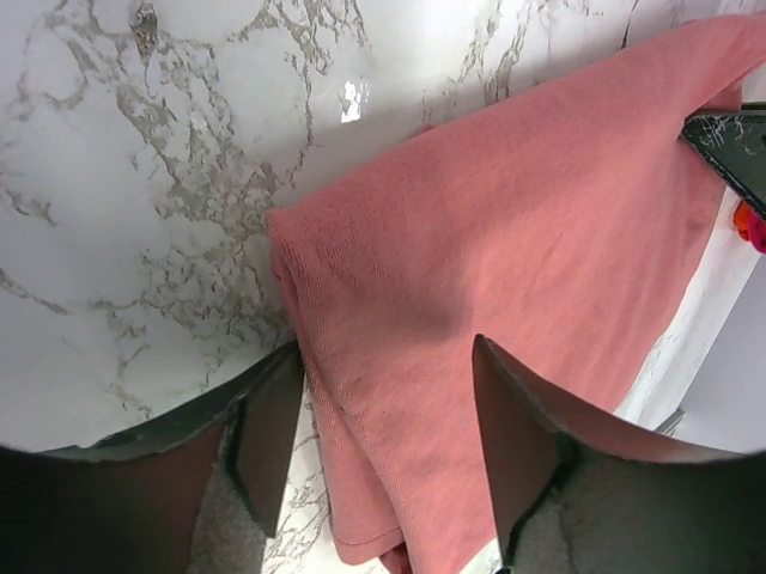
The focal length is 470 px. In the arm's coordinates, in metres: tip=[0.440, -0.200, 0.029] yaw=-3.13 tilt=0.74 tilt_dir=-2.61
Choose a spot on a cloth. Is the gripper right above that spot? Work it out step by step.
Cloth: pixel (541, 224)
Where the gripper would land: (384, 347)
Gap right in the image ≈ 0.060 m
Gap up in the image ≈ 0.029 m
Image right, in the arm's axes = (cos(yaw), sin(yaw)) = (cos(-3.13), sin(-3.13)) = (-1.000, -0.012)
Image up, in the arm's axes = (-sin(yaw), cos(yaw)) = (0.012, -1.000)
Move = gap right × image right + gap up × image up = 0.060 × (-1.000, -0.012) + 0.029 × (0.012, -1.000) = (-0.060, -0.030) m
Target = tip + move = (0.440, -0.200) + (-0.060, -0.030) = (0.380, -0.230) m
Distance to move = √((-0.060)² + (-0.030)²) = 0.067 m
Lined up (within 0.02 m)? 0.067 ≥ 0.02, so no
